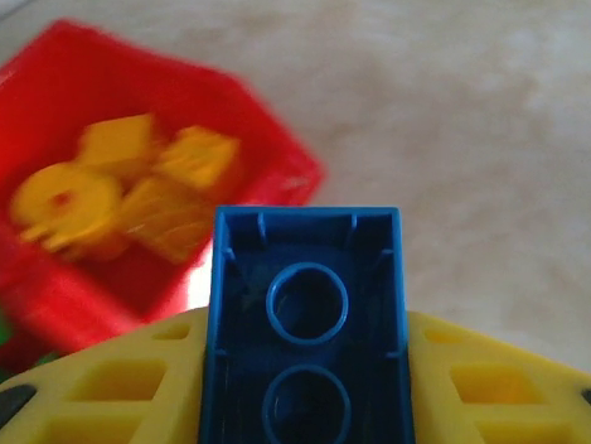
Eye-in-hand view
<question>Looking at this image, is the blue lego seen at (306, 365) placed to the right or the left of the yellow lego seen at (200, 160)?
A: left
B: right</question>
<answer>B</answer>
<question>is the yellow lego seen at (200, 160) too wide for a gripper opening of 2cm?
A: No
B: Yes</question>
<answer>B</answer>
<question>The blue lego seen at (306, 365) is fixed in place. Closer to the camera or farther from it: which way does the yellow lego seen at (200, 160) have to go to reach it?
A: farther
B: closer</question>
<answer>B</answer>
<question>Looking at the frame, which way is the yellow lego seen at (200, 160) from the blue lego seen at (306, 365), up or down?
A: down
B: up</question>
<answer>B</answer>
